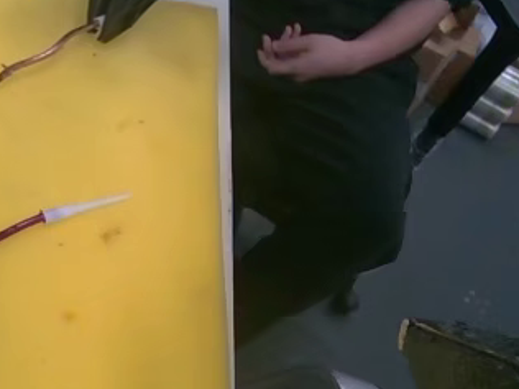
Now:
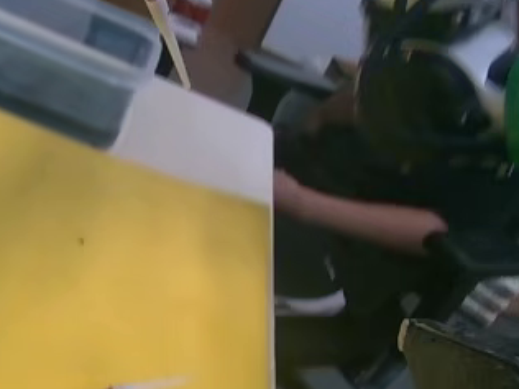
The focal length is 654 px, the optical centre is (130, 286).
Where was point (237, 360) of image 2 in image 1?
[183, 171]
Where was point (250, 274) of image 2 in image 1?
[198, 83]
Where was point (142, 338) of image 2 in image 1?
[76, 160]
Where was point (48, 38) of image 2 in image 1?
out of view
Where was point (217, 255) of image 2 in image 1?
[160, 67]
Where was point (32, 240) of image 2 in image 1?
out of view
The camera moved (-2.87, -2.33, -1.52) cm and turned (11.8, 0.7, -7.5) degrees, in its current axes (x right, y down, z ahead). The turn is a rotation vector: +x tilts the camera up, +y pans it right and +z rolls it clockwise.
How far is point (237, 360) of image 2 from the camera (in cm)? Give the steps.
Same point in image 1: (183, 171)
Lens distortion: small
Without the rotation = (183, 171) rotated by (-11.8, -0.7, 7.5) degrees = (180, 314)
Parallax in x = 180 − 237 = -57 px
Pixels from centre = 180 − 130 = 50 px
Depth = (focal length × move right − pixels from centre × move ahead) ÷ parallax = (654 × (-2.87) − 50 × (-1.52)) ÷ (-57) = (-1876.98 − (-76)) ÷ (-57) = -1800.98 ÷ (-57) = 31.6 cm
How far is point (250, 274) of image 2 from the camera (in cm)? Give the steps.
Same point in image 1: (198, 83)
Lens distortion: small
Without the rotation = (198, 83) rotated by (-11.8, -0.7, 7.5) degrees = (204, 233)
Parallax in x = 204 − 250 = -46 px
Pixels from centre = 204 − 130 = 74 px
Depth = (focal length × move right − pixels from centre × move ahead) ÷ parallax = (654 × (-2.87) − 74 × (-1.52)) ÷ (-46) = (-1876.98 − (-112.48)) ÷ (-46) = -1764.5 ÷ (-46) = 38.4 cm
